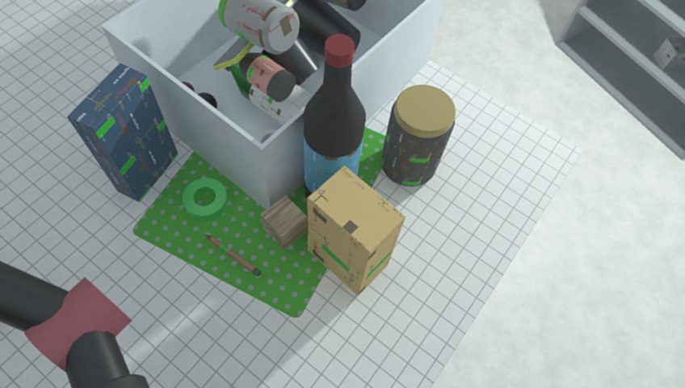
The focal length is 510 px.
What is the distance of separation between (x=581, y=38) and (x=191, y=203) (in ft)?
5.761

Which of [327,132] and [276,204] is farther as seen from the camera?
[276,204]

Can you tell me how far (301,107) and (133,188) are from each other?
26.9 centimetres

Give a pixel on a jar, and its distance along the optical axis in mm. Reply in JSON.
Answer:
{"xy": [417, 134], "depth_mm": 673}

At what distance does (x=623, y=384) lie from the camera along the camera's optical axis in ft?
4.386

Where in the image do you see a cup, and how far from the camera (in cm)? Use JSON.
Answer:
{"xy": [322, 24], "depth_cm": 83.4}

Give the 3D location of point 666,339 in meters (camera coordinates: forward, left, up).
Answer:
(1.402, -0.892, -0.400)

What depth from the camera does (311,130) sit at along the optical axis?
601 millimetres

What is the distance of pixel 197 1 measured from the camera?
0.793 metres

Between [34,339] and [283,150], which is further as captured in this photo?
[283,150]

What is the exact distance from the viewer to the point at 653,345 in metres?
1.391

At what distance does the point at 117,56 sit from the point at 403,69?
17.16 inches

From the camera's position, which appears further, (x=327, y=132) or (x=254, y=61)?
(x=254, y=61)

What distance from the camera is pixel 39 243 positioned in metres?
0.711

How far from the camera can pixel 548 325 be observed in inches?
55.20

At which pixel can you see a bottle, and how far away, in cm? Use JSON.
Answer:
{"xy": [266, 76], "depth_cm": 73.6}

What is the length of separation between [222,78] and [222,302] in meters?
0.393

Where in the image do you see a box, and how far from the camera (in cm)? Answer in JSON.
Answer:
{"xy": [125, 131], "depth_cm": 64.7}

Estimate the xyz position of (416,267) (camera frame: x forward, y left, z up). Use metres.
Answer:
(0.726, -0.105, -0.104)

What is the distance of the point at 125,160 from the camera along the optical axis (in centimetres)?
67.3

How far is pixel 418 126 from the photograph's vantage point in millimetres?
668
